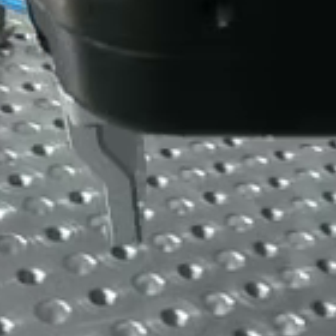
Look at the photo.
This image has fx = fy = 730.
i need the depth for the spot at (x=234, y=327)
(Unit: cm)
The depth is 19.2 cm.
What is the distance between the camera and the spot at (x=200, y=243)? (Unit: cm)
The depth is 22.0 cm.
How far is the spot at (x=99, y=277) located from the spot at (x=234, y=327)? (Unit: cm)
About 3.9 cm apart.
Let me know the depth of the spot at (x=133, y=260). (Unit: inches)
8.2 in or so.
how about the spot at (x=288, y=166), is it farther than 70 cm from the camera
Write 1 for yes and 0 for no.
0
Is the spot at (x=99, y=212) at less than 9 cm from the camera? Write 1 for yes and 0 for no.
0
